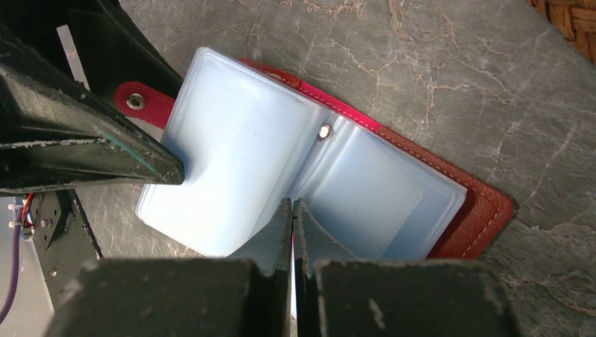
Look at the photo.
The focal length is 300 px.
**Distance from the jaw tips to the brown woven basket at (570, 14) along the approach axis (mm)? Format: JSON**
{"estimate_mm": 9}

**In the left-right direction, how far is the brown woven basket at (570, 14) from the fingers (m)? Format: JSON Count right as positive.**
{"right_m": 0.081}

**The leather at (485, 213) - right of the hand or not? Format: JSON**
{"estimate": true}

